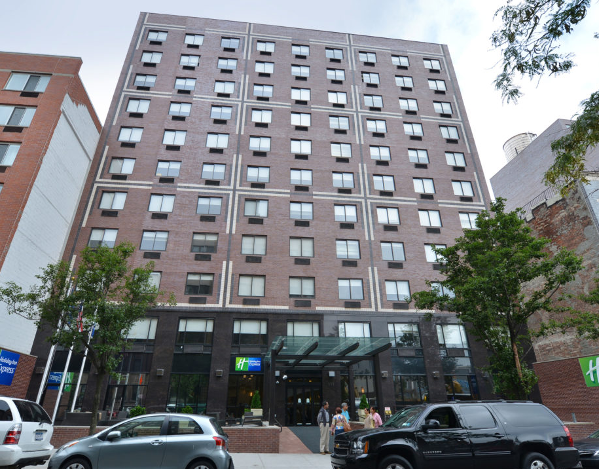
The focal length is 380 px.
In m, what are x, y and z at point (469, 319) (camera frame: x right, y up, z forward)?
(7.21, -3.60, 16.04)

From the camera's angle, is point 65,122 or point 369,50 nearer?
point 65,122

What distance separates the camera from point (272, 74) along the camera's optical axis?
122ft

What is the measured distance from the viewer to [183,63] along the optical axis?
36.7 metres

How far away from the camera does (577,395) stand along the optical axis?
70.5 ft

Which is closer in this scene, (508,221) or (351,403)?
(508,221)

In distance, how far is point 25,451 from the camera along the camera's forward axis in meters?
8.62

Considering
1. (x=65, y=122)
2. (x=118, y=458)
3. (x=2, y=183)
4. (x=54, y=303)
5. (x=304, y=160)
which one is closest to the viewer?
(x=118, y=458)

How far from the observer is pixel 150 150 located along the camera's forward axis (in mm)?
31391

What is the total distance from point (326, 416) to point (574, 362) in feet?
53.7

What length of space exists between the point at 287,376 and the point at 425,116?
26620 millimetres

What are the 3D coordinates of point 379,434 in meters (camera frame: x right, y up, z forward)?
(1.79, -4.48, 8.46)

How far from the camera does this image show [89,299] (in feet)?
49.5

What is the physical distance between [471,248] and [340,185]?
51.3ft

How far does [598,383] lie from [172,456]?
21.6 metres

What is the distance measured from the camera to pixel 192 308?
25707mm

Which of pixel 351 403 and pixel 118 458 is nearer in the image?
pixel 118 458

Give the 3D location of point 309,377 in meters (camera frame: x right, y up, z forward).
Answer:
(0.71, -9.54, 25.35)

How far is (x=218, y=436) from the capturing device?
29.7ft

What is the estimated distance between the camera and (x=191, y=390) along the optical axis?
78.0 feet

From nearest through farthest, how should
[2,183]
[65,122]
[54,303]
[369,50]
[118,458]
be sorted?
[118,458], [54,303], [2,183], [65,122], [369,50]

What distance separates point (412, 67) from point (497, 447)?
3884 centimetres

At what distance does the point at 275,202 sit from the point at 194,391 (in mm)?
14633
